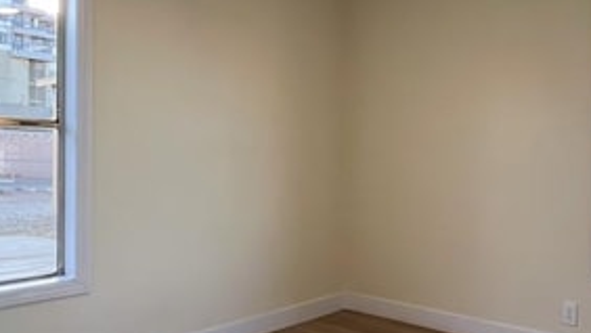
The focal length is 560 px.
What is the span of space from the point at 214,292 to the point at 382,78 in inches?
75.8

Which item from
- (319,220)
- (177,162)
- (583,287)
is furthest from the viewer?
(319,220)

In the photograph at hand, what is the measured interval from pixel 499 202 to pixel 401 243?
2.93 ft

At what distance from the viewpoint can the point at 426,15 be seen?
12.9 feet

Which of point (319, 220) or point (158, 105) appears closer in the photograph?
point (158, 105)

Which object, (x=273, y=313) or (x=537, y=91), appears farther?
(x=273, y=313)

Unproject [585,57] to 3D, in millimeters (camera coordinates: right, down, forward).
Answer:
(1693, -642, 3018)

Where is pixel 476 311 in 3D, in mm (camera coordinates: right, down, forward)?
(1217, 970, 3592)

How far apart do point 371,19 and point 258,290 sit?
2170 millimetres

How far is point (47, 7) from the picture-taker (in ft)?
10.8

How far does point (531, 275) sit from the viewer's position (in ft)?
10.8

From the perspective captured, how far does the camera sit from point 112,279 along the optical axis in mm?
3379

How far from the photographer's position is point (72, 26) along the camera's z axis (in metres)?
3.26

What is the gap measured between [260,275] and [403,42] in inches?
76.8

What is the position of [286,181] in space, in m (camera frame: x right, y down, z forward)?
(-0.03, 0.11, 4.18)

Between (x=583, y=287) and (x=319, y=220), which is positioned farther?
(x=319, y=220)

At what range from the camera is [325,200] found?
14.6ft

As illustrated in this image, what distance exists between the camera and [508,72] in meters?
3.42

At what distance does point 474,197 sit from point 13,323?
2.63m

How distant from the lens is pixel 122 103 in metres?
3.40

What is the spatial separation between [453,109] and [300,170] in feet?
4.02

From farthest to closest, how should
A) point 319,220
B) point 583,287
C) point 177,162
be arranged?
point 319,220 > point 177,162 > point 583,287

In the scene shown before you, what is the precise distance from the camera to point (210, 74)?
3.74 metres
